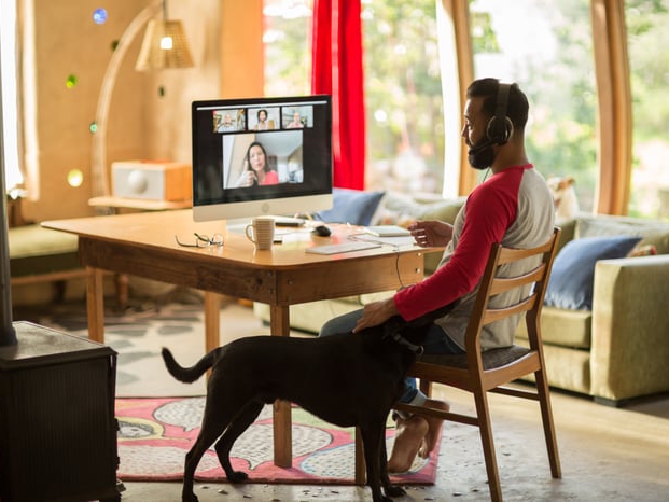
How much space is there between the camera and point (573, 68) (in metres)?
6.31

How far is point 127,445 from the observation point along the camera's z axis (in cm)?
426

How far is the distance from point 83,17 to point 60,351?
4490mm

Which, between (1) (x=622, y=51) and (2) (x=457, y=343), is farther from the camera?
(1) (x=622, y=51)

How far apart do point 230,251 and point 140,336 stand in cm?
234

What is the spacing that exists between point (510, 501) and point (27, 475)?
1532mm

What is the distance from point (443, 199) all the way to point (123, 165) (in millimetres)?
2082

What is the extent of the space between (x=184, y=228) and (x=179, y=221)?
25 cm

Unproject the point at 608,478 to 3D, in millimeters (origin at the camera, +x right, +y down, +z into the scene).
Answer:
(954, 794, 3907)

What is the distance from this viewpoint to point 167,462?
4.07 meters

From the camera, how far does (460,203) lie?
20.0 ft

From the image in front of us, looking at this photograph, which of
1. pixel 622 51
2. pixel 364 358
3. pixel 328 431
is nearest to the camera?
pixel 364 358

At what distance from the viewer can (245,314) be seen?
6.84m

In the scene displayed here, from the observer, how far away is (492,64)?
22.1ft

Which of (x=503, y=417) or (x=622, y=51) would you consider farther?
(x=622, y=51)

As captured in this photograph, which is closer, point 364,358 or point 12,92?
point 364,358

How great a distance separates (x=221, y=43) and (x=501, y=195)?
3.92 meters

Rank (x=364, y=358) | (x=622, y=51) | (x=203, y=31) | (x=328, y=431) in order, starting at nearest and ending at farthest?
1. (x=364, y=358)
2. (x=328, y=431)
3. (x=622, y=51)
4. (x=203, y=31)

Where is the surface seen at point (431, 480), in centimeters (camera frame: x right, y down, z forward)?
(33, 79, 387)

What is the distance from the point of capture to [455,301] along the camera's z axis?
3431 mm

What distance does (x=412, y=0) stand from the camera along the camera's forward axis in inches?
277

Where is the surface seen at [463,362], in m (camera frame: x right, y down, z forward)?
(0.41, 0.36, 3.59)

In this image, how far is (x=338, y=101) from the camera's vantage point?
22.8 ft
